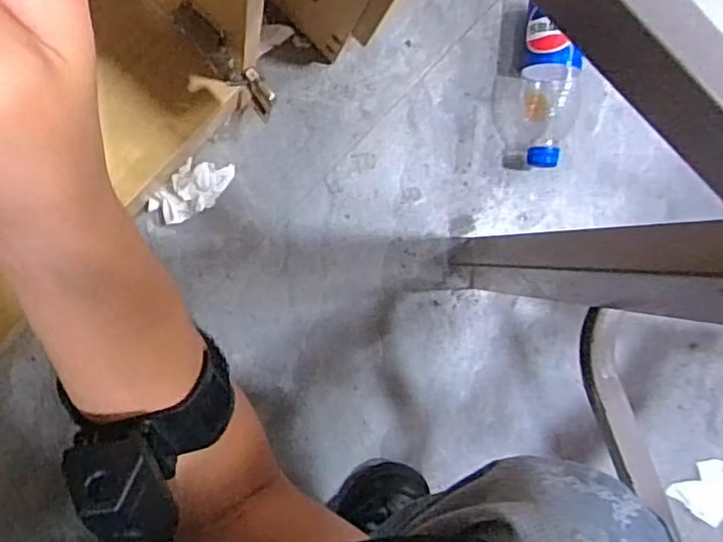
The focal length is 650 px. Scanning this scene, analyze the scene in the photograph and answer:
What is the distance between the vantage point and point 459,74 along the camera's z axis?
2.233 ft

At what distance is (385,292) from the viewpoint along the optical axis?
0.67 m

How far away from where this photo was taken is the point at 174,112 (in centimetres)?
53.7

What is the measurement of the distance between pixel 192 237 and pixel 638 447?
0.43m

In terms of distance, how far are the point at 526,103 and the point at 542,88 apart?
0.02 m

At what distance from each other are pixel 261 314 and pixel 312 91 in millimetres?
230

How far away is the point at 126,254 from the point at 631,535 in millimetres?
260

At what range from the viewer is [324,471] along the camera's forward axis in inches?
26.15

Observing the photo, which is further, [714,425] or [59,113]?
[714,425]

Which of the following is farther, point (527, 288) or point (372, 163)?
point (372, 163)

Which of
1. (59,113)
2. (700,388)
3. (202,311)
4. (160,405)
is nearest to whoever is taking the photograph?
(59,113)

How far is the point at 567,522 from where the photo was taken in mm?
306

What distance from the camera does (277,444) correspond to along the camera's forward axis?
660 mm

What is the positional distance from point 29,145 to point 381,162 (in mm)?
532

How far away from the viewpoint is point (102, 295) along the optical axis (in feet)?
0.70

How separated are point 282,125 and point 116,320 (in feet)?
1.49

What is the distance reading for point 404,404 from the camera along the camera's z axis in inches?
26.88

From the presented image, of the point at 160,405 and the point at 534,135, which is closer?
the point at 160,405

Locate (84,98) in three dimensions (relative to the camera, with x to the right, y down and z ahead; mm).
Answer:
(-74, -46, 170)

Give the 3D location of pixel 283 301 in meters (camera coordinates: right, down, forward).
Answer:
(-0.079, 0.031, 0.656)

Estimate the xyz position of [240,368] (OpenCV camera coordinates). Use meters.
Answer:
(-0.121, 0.098, 0.648)

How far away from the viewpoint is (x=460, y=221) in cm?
69.2

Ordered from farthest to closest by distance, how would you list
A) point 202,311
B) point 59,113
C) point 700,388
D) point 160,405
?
1. point 700,388
2. point 202,311
3. point 160,405
4. point 59,113
